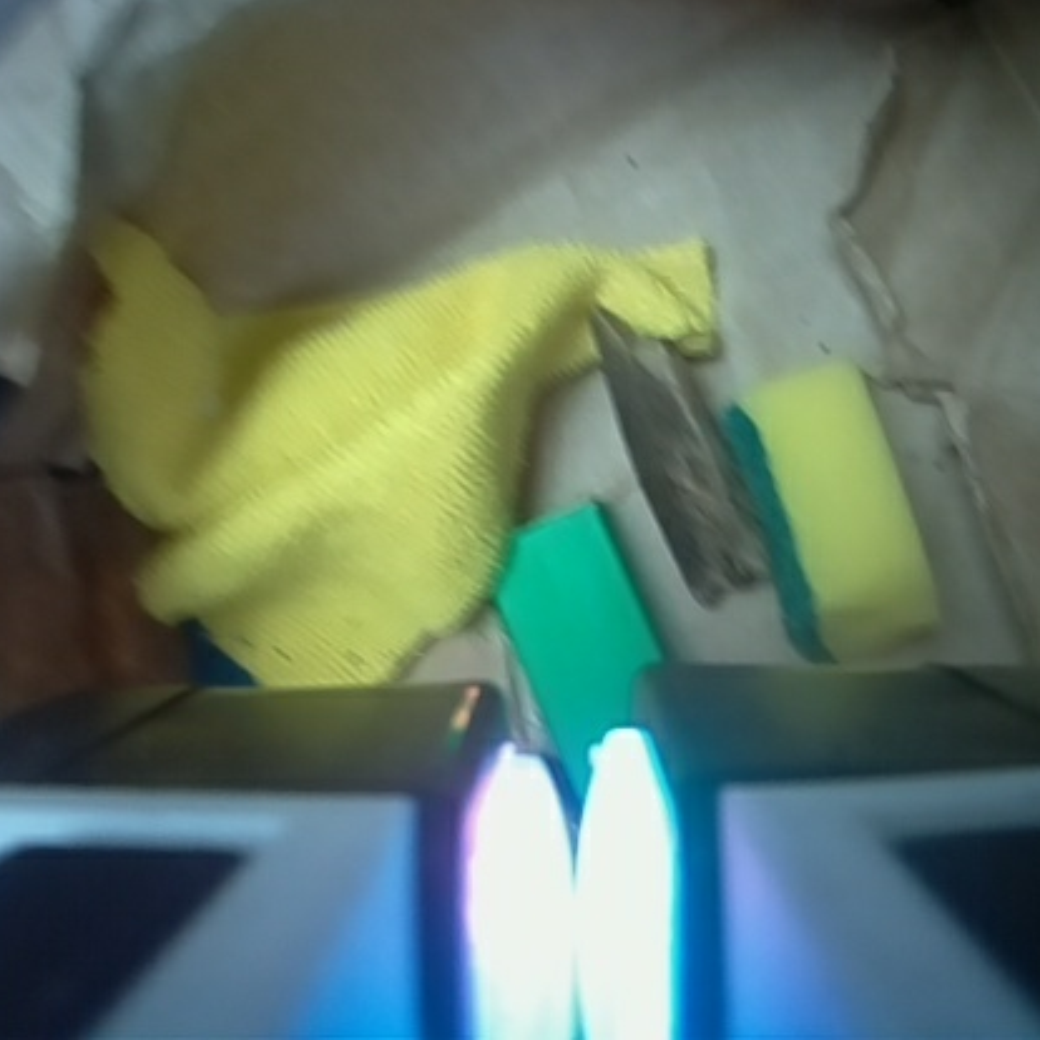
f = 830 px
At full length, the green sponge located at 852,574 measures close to 5.4 centimetres.
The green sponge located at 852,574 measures 2.7 centimetres across.
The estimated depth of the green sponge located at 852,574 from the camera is 15.6 centimetres.
